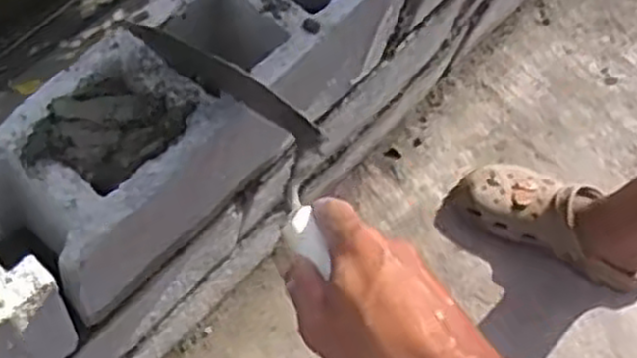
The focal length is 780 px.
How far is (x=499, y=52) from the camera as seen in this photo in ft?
4.555

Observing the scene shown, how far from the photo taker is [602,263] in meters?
1.193

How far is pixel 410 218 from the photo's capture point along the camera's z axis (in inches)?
49.04

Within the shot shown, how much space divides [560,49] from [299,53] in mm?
919

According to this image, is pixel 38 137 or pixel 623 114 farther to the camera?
pixel 623 114

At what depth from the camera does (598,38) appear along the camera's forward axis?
1424mm

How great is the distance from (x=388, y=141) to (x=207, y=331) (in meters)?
0.417

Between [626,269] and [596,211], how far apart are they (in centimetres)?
10.7

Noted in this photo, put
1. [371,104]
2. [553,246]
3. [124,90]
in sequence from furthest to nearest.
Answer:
[553,246] → [371,104] → [124,90]

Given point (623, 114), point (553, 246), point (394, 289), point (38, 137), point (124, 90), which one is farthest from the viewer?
point (623, 114)

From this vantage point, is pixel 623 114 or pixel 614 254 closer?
pixel 614 254

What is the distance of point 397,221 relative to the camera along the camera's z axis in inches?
48.89

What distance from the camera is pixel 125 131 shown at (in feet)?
1.786

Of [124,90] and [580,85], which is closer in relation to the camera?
[124,90]

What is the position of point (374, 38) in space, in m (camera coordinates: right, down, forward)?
(0.050, -0.131, 0.748)

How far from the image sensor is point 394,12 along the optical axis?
0.733 m

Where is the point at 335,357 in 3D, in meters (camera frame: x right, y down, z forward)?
(0.007, 0.092, 0.416)

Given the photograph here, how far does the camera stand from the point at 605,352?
1.193 metres

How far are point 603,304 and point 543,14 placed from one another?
511 mm

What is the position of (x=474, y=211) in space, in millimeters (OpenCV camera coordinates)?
(224, 47, 1215)

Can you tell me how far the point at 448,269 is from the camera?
1216mm

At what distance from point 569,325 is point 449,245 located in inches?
7.74

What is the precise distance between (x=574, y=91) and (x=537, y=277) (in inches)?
13.52
